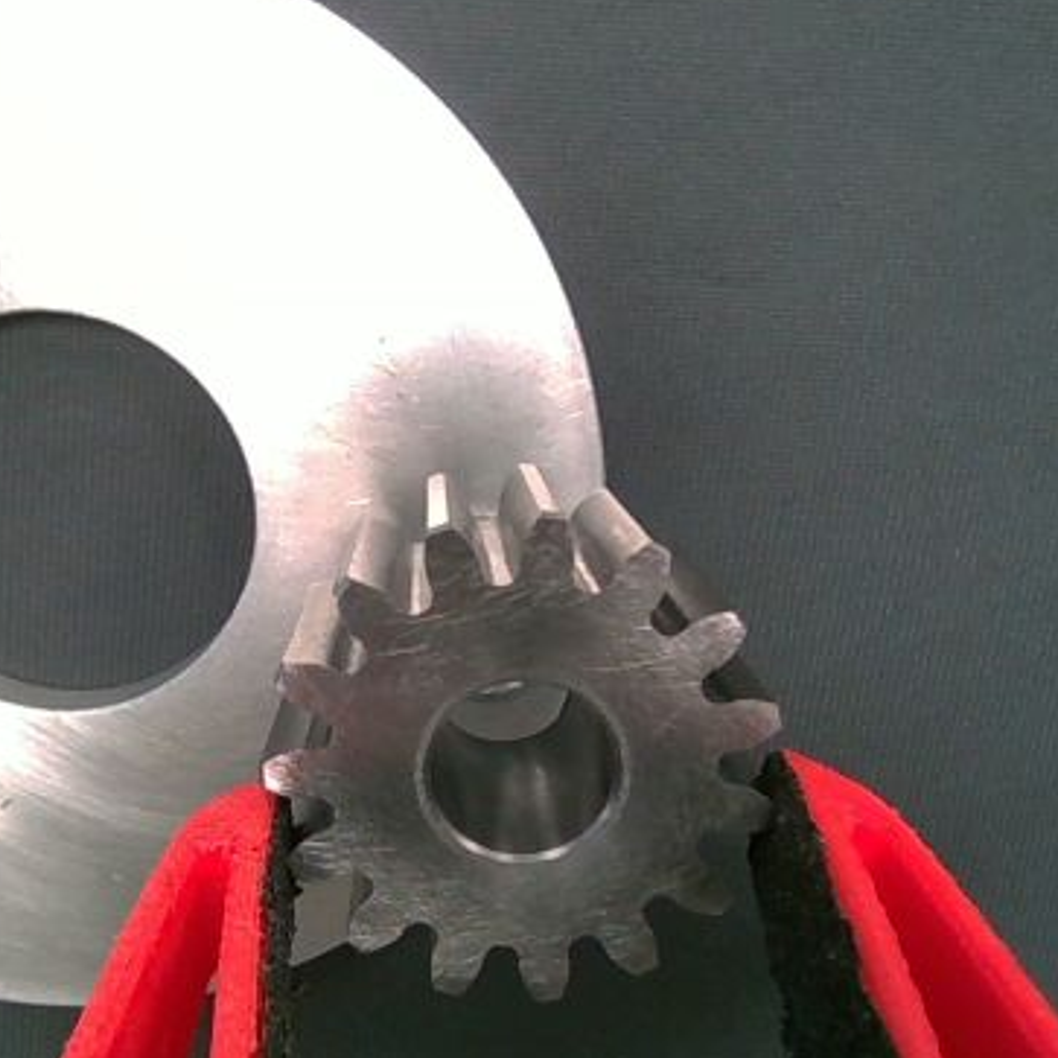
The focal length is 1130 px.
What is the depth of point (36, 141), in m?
0.127
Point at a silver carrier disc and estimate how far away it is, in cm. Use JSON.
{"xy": [158, 150], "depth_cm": 12.8}
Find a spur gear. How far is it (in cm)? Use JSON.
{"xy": [520, 733], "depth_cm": 10.7}
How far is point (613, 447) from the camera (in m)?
0.143
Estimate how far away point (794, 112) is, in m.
0.134
